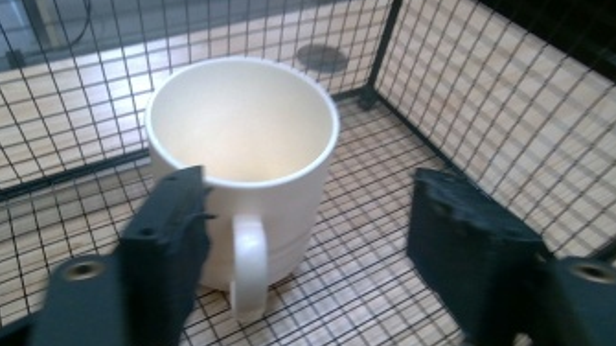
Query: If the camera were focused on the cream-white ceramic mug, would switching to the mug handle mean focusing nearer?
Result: Yes.
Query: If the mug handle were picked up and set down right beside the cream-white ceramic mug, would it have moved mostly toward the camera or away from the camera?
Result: Away from the camera.
